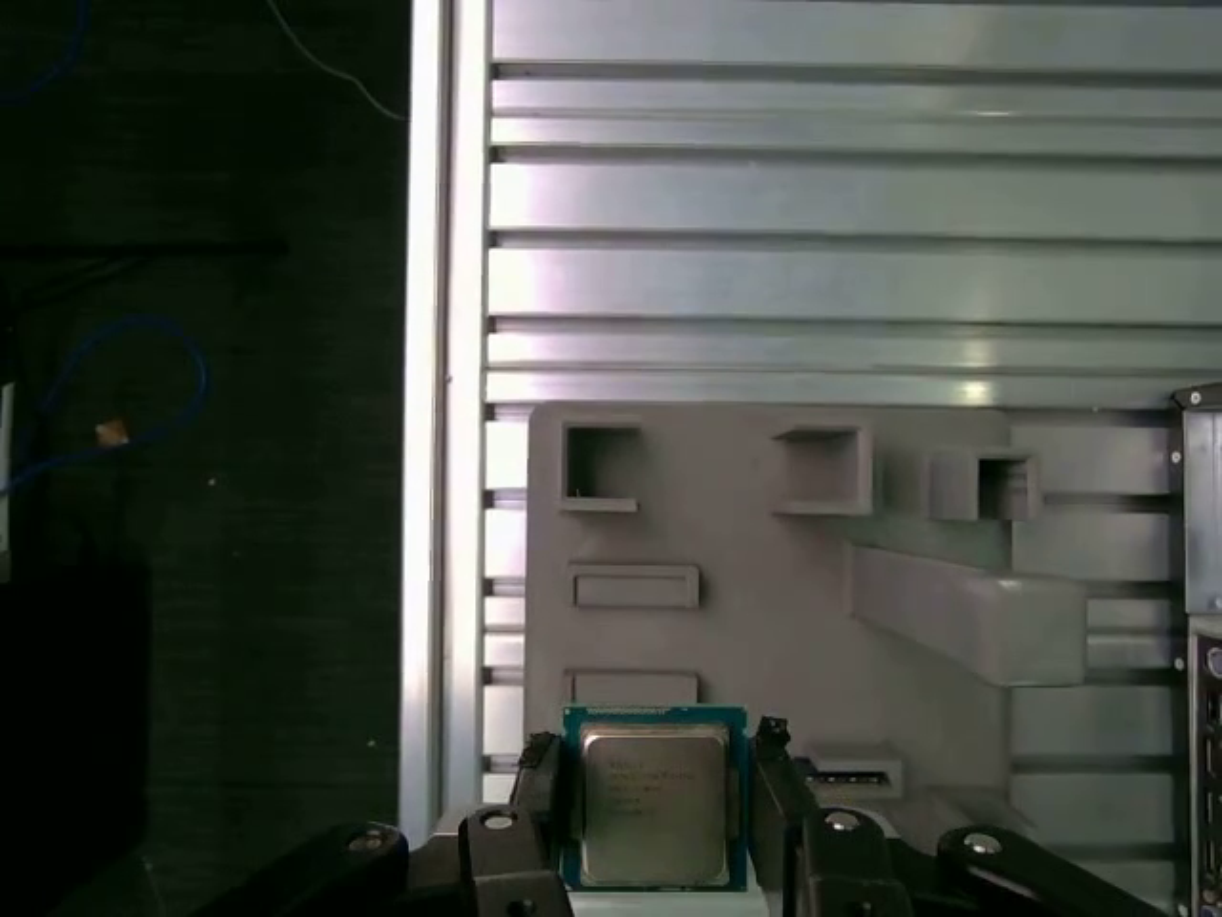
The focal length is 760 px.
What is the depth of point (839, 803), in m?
0.32
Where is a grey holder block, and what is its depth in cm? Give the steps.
Location: (1012, 629)
Edge pixels: (960, 664), (976, 567)
Span in pixels = sqrt((976 - 960)**2 + (664 - 567)**2) = 98 px
True span ~ 2.8 cm
Distance = focal length * true span / span in pixels = 760 * 2.8 / 98 = 21.7 cm
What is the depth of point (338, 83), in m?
1.21
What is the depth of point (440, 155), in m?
0.35
